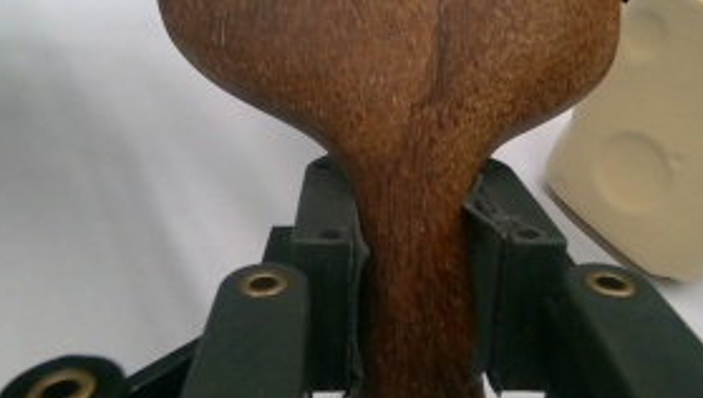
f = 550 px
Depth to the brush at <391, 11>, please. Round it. Maybe 0.08 meters.
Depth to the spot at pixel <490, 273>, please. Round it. The camera is 0.08 meters from the spot at pixel <490, 273>.
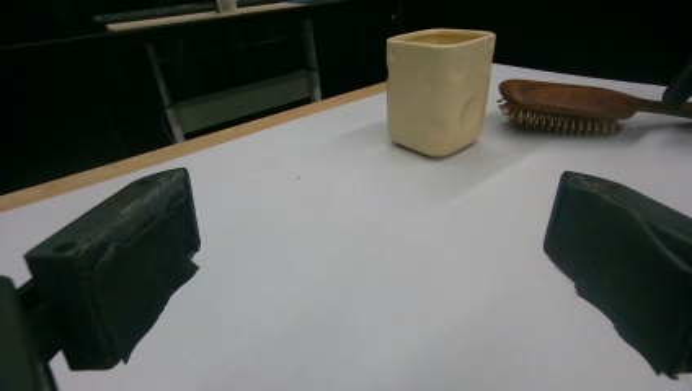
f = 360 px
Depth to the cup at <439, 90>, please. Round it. Maybe 0.32 meters.
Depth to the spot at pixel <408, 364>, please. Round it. The camera is 0.18 meters from the spot at pixel <408, 364>.
